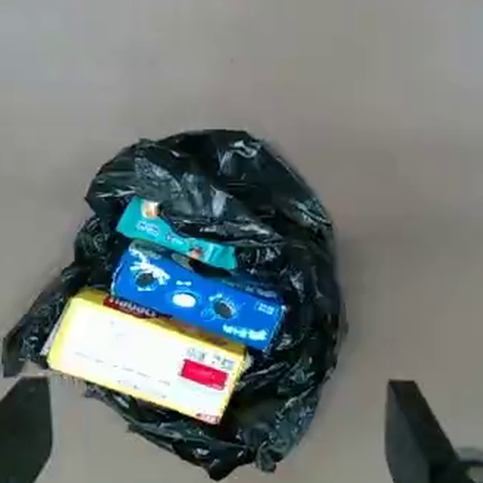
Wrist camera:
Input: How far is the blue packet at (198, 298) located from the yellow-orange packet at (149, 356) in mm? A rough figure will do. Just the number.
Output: 99
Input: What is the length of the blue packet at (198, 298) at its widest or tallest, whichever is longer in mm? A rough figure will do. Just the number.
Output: 177
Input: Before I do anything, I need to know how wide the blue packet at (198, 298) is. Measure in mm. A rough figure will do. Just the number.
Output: 56
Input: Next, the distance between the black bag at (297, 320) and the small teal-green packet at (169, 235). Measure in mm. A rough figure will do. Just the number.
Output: 182
